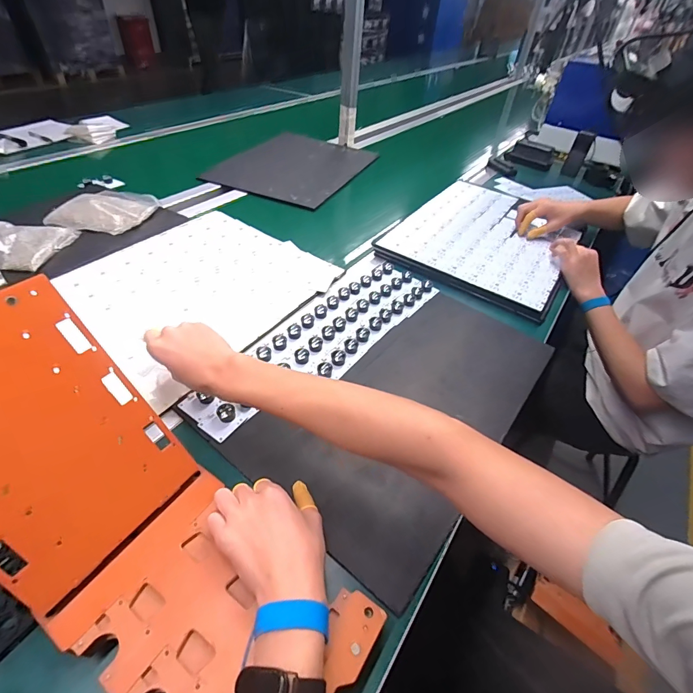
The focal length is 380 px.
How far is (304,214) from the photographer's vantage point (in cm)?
97.0

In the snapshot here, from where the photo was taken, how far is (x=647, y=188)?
0.866 m

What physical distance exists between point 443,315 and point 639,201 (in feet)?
1.857

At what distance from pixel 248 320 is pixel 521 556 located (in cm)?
49.6

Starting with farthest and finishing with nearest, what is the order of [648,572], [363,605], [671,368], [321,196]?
1. [321,196]
2. [671,368]
3. [363,605]
4. [648,572]

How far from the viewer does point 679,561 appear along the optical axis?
22.5cm

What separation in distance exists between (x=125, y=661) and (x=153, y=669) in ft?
0.076

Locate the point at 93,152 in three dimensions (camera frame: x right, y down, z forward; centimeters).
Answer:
(-75.1, -57.7, 113.8)

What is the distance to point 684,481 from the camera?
50.98 inches

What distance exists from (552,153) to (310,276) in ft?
3.627

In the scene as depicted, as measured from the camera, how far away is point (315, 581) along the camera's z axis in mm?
319

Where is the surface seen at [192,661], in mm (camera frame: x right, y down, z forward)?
(-123, 252, 308)

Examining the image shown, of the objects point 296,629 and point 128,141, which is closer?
point 296,629

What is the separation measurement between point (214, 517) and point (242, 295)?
411mm

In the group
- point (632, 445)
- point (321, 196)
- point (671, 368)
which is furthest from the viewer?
point (321, 196)

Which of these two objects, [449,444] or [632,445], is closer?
[449,444]

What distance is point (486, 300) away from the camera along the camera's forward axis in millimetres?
712

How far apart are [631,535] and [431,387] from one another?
33.5 cm

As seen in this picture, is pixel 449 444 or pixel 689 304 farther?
pixel 689 304

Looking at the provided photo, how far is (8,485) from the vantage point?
303 millimetres

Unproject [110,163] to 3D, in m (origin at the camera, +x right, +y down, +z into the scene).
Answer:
(-0.722, -0.559, 1.169)

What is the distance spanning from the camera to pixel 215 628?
32.4cm

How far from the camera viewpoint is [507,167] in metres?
1.232
